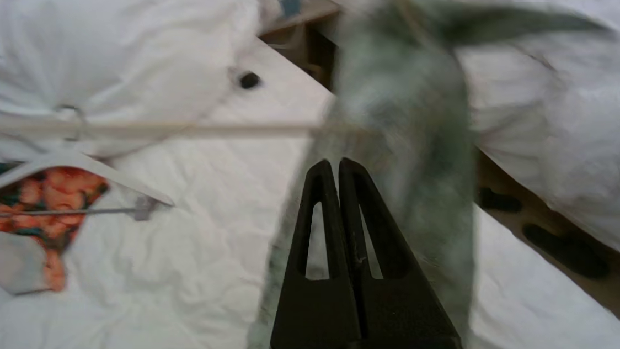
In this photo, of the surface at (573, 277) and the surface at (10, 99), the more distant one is the surface at (573, 277).
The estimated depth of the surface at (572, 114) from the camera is 0.856 m.
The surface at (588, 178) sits 0.874 m from the camera.
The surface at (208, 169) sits 0.789 m from the camera.
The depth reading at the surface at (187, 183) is 0.761 m.
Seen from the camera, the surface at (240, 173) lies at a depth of 0.774 m.
